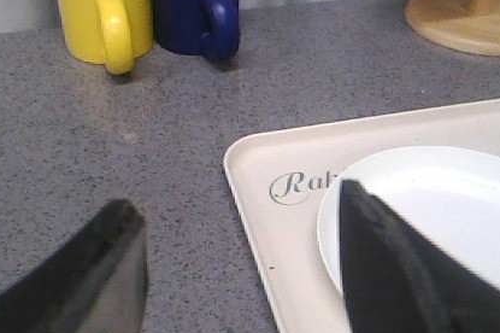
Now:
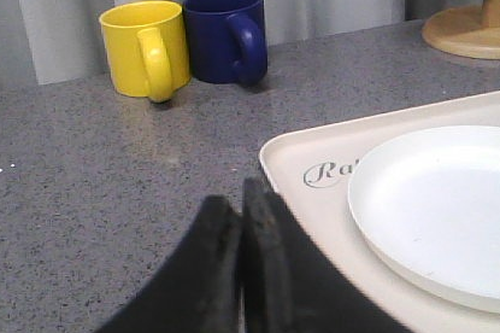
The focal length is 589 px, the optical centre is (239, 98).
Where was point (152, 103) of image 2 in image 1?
[109, 74]
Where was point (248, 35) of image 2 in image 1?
[221, 9]
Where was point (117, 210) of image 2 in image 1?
[63, 214]
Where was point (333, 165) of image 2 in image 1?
[302, 177]
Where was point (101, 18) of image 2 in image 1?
out of view
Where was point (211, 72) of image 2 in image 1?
[176, 42]
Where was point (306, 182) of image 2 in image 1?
[272, 196]
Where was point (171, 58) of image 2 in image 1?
[133, 27]
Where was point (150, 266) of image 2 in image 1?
hidden
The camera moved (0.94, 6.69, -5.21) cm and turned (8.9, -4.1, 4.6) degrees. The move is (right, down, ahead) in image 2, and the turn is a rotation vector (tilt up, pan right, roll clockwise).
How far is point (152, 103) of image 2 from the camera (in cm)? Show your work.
Same point in image 1: (109, 74)
Lens distortion: small
With the camera's turn undone = (109, 74) rotated by (-8.9, 4.1, -4.6) degrees = (154, 174)
Shift in y = 174 - 103 = 71 px
Pixels from centre = 174 - 98 = 76 px
Depth = (focal length * move down - pixels from centre * move ahead) / shift = (589 * 6.69 - 76 * (-5.21)) / 71 = (3940.41 - (-395.96)) / 71 = 4336.37 / 71 = 61.1 cm
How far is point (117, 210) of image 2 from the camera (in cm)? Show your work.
Same point in image 1: (63, 214)
Lens distortion: small
With the camera's turn undone = (63, 214) rotated by (-8.9, 4.1, -4.6) degrees = (115, 322)
Shift in y = 322 - 210 = 112 px
Pixels from centre = 322 - 98 = 224 px
Depth = (focal length * move down - pixels from centre * move ahead) / shift = (589 * 6.69 - 224 * (-5.21)) / 112 = (3940.41 - (-1167.04)) / 112 = 5107.45 / 112 = 45.6 cm
